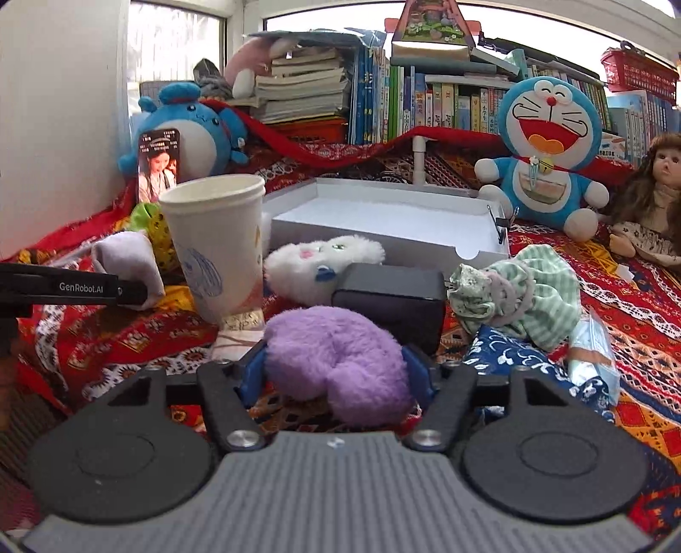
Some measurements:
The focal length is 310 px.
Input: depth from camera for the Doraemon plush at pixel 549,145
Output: Approximately 353 mm.
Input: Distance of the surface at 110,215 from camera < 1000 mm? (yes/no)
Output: yes
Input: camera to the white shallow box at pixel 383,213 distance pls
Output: Approximately 443 mm.
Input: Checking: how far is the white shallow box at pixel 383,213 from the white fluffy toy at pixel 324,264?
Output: Best guess: 249 mm.
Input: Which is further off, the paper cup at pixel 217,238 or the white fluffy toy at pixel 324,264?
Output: The white fluffy toy lies farther out.
